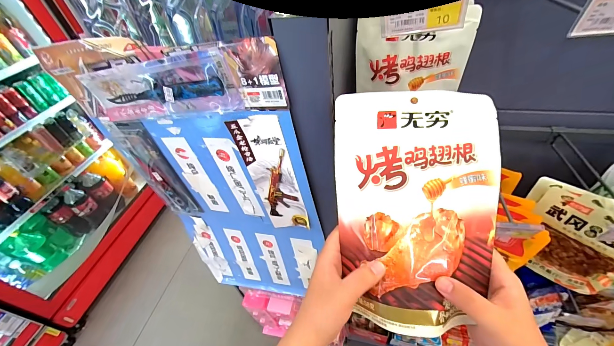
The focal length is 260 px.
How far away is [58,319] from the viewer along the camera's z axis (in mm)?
1205

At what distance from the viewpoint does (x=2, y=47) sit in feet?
3.695

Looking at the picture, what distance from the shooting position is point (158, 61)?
33.8 centimetres

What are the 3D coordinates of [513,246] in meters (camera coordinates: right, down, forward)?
(0.398, 0.143, 0.507)

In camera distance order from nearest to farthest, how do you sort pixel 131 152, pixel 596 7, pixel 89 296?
1. pixel 596 7
2. pixel 131 152
3. pixel 89 296

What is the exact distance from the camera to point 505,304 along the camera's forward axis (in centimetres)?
24.3

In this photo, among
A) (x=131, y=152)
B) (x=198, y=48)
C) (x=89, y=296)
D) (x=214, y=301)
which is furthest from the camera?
(x=214, y=301)

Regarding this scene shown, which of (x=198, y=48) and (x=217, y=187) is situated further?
(x=217, y=187)

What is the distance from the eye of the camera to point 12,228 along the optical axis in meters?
1.108

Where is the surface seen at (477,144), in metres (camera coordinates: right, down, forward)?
(0.172, -0.028, 0.265)

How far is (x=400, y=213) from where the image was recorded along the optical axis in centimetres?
26.7

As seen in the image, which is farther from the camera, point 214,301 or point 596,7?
point 214,301

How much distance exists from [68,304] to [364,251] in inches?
63.84

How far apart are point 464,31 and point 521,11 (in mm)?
243

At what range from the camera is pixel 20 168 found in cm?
114.1

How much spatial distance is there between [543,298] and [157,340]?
156.4 centimetres

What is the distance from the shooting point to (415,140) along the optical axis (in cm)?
27.0

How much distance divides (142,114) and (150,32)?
0.406 feet

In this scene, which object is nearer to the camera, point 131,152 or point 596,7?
point 596,7

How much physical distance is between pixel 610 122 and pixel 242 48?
0.754m

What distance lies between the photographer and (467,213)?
266 millimetres

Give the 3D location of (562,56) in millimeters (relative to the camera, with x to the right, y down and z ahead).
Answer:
(501, -228, 513)

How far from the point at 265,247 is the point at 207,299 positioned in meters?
1.280
